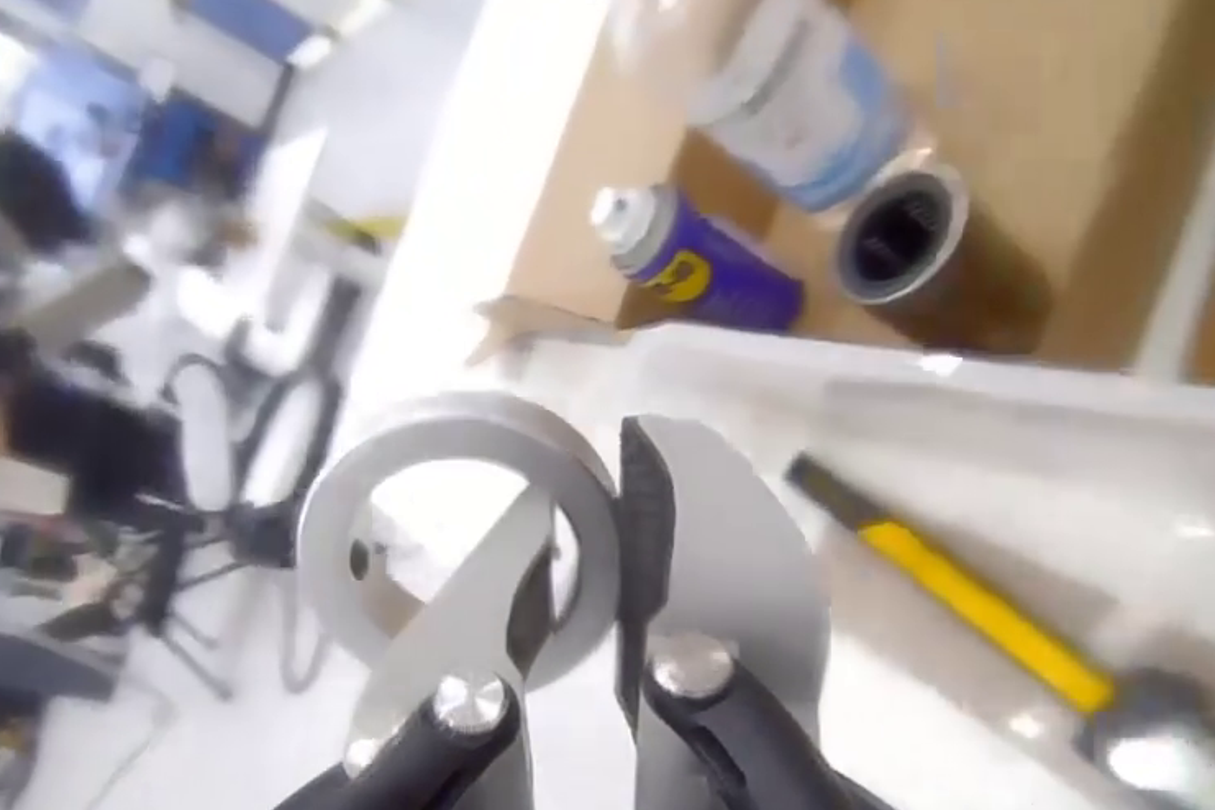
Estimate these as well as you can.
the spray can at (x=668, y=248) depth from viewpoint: 13 inches
